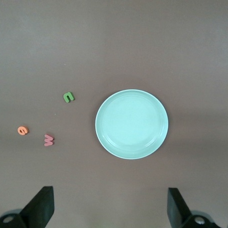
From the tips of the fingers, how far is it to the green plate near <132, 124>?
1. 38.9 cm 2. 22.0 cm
1

